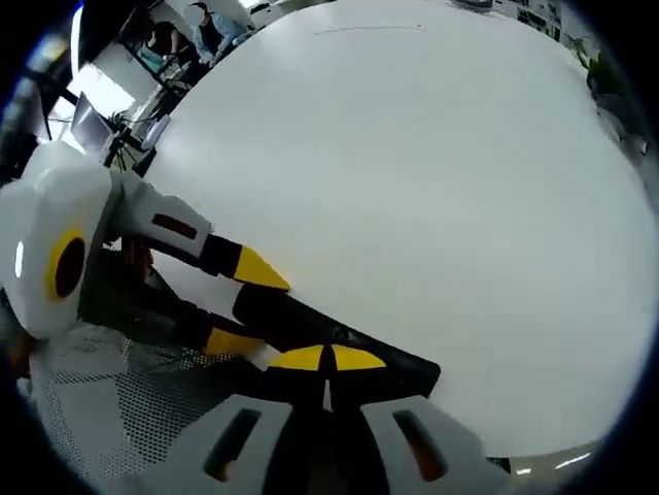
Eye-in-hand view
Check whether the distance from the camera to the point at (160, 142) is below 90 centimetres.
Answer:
Yes.
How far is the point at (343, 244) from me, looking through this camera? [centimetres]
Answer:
Roughly 15.7 centimetres.
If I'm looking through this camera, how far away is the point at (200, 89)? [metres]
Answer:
Roughly 0.432 metres.
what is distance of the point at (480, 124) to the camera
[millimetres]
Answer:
Roughly 146 millimetres.
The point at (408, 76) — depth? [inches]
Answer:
Roughly 7.5 inches.
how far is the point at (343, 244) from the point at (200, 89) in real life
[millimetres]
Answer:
Roughly 672 millimetres.
